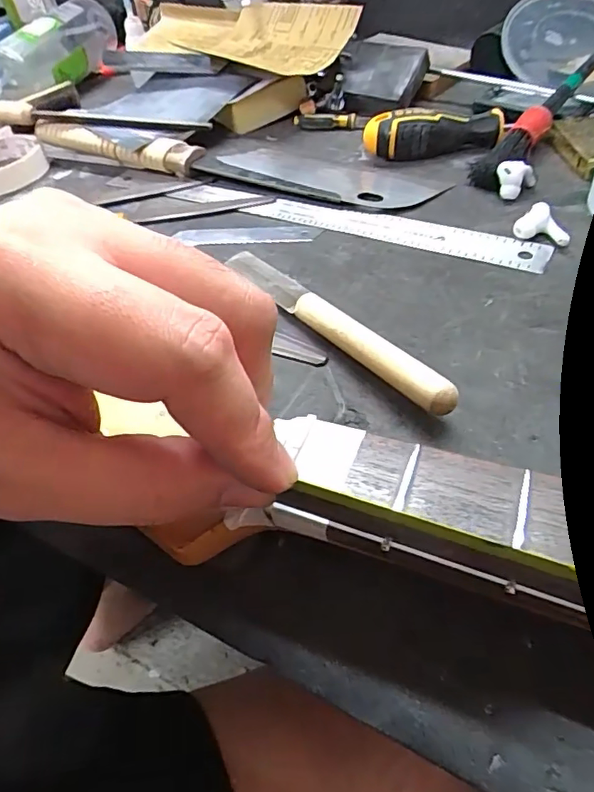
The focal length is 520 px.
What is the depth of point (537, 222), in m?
0.29
